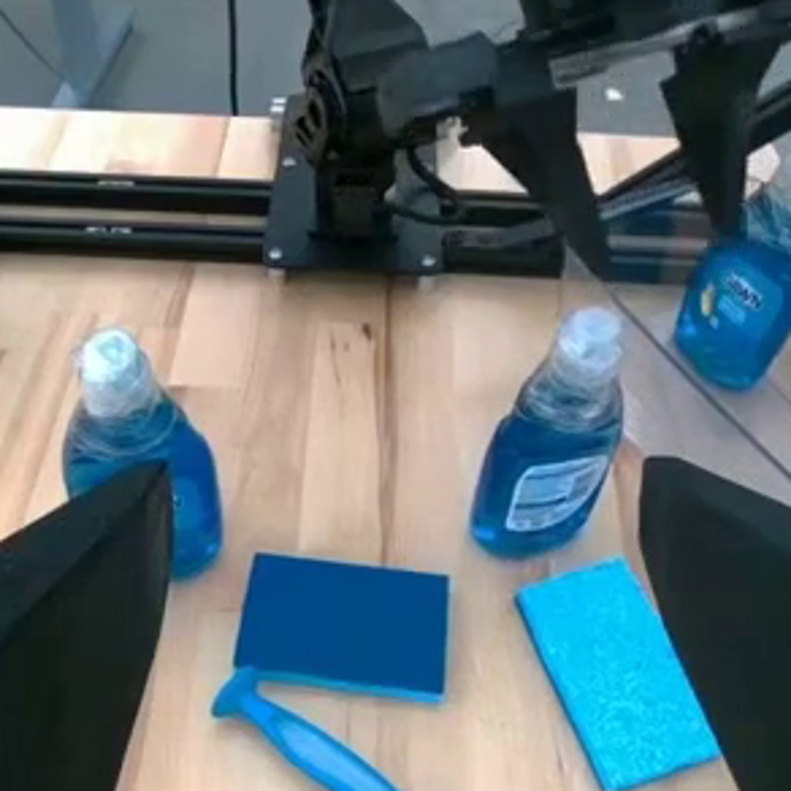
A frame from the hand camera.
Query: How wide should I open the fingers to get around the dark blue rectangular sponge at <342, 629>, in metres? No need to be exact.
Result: 0.06m
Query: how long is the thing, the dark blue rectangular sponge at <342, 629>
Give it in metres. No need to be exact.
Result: 0.10m
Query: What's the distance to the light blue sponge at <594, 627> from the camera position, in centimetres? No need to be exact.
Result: 44cm
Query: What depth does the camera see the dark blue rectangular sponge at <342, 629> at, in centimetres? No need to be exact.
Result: 44cm
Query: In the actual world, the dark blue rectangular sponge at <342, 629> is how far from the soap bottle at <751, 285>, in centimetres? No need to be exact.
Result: 31cm
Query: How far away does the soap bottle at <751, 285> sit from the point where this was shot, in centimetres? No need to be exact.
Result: 52cm
